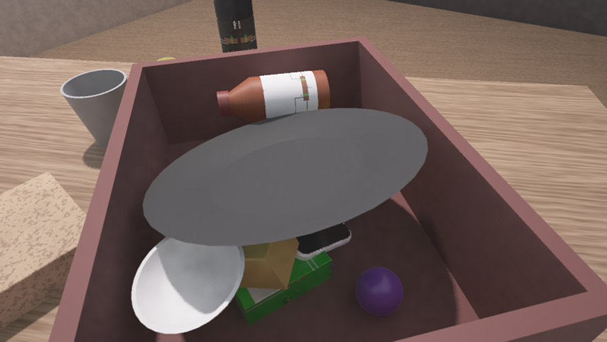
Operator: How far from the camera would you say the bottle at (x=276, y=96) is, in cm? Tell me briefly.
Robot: Roughly 41.8 centimetres from the viewpoint.
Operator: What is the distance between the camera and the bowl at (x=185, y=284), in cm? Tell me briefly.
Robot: Somewhere near 26.5 centimetres.
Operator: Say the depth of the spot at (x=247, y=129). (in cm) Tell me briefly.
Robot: Estimated at 41.8 centimetres.
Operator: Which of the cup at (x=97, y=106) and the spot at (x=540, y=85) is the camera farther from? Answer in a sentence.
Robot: The spot at (x=540, y=85) is further away.
